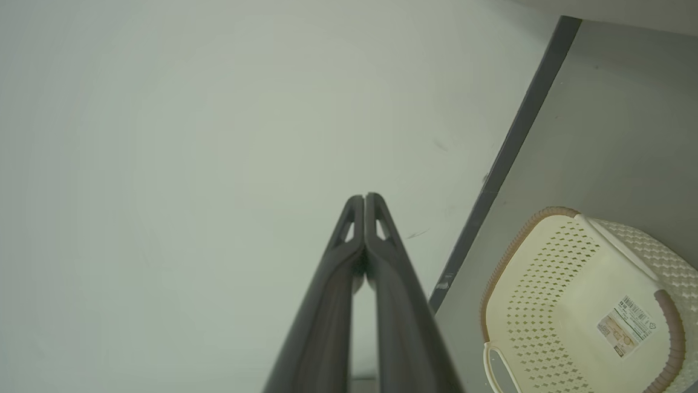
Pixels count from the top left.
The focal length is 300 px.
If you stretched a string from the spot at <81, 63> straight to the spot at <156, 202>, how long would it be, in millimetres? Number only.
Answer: 268
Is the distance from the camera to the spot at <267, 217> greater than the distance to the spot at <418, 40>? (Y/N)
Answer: Y
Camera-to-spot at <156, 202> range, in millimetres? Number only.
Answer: 596
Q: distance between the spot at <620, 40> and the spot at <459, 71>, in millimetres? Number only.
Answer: 236
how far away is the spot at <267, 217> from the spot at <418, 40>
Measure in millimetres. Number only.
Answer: 453
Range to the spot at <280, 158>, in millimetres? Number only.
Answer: 577
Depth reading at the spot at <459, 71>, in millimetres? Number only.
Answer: 518
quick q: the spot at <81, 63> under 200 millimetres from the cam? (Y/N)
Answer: N
